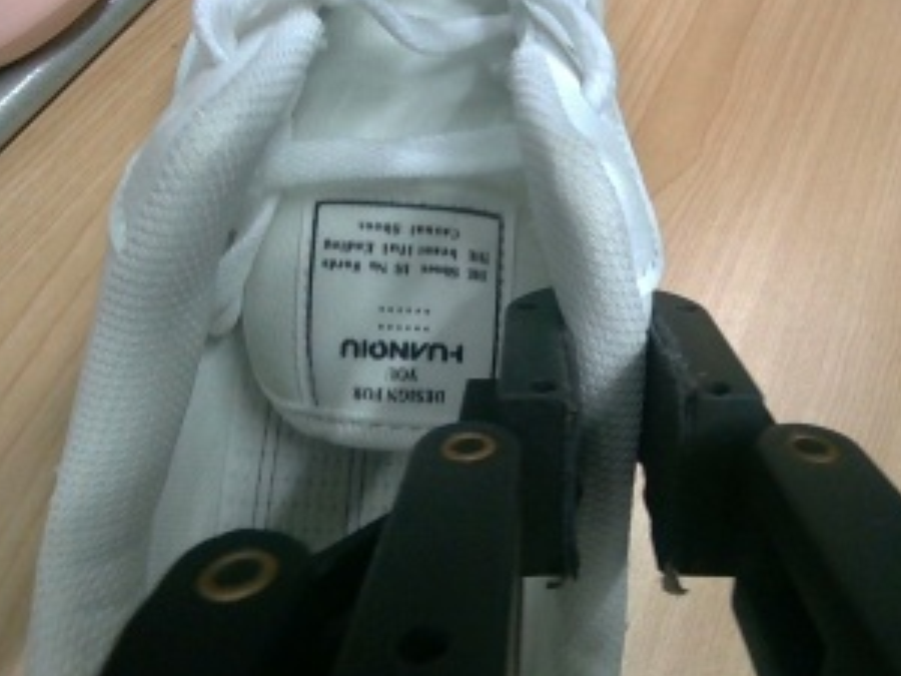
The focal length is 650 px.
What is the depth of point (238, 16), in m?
0.103
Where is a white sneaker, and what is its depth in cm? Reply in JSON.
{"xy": [382, 178], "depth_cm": 11.9}
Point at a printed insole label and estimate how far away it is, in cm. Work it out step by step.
Pixel: (409, 292)
Opposite edges: (399, 421), (412, 205)
Apparent size = sqrt((412 - 399)^2 + (421 - 205)^2) = 216 px
True size: about 4.0 cm
Depth = focal length * true size / apparent size = 650 * 4.0 / 216 = 12.0 cm
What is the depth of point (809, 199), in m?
0.219
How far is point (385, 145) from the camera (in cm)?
11.8
